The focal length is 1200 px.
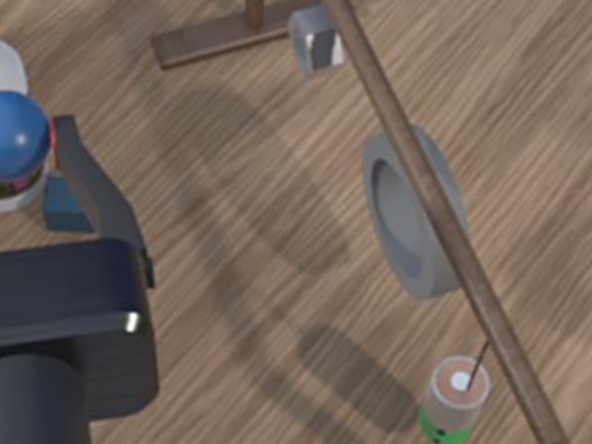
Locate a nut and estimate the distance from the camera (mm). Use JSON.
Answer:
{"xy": [314, 42], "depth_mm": 735}

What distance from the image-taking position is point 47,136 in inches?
20.35

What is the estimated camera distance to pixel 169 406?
78.8cm

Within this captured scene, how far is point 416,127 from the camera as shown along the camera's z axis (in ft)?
2.349

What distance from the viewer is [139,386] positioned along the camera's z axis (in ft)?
1.420

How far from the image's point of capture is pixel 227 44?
931 millimetres

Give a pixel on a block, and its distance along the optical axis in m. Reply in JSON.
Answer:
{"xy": [64, 209], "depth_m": 0.827}

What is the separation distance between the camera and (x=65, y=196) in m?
0.832

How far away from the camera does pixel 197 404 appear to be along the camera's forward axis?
789mm

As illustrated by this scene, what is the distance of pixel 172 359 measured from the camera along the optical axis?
805mm
